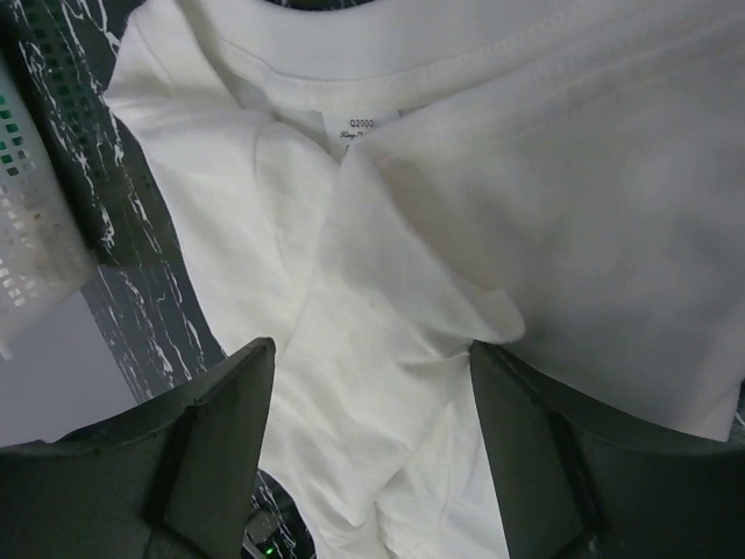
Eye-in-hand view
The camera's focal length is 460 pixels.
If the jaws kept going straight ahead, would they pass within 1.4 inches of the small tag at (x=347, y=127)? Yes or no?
No
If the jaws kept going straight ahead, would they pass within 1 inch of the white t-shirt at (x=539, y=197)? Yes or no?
No
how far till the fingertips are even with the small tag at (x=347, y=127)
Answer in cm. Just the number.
5.1
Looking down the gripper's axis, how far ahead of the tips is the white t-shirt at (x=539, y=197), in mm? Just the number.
9
